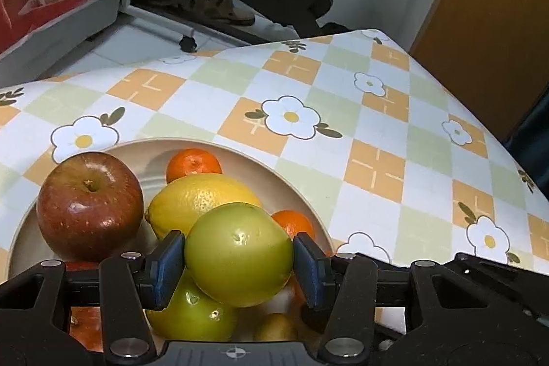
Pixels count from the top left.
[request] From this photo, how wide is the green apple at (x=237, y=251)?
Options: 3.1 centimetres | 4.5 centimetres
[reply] 4.5 centimetres
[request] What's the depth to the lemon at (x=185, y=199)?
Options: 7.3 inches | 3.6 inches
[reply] 7.3 inches
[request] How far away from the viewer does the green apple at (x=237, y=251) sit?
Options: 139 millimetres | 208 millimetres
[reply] 139 millimetres
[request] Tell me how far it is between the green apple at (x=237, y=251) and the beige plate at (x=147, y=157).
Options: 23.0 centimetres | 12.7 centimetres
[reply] 12.7 centimetres
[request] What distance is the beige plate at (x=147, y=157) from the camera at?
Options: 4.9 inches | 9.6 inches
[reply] 9.6 inches
